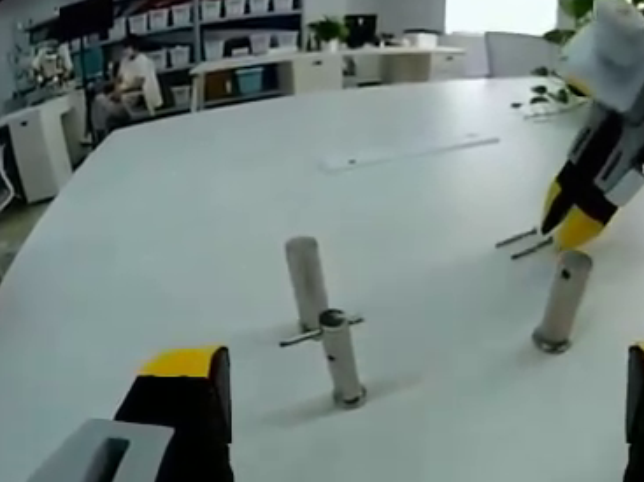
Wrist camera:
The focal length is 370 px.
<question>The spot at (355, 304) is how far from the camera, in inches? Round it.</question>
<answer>10</answer>
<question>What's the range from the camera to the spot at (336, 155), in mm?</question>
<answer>531</answer>
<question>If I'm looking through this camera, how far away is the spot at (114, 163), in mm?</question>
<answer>615</answer>
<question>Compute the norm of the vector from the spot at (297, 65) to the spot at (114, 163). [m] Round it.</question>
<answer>2.40</answer>
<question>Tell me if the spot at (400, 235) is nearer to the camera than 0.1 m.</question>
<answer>Nope</answer>
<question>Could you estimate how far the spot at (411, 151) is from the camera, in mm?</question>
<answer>519</answer>
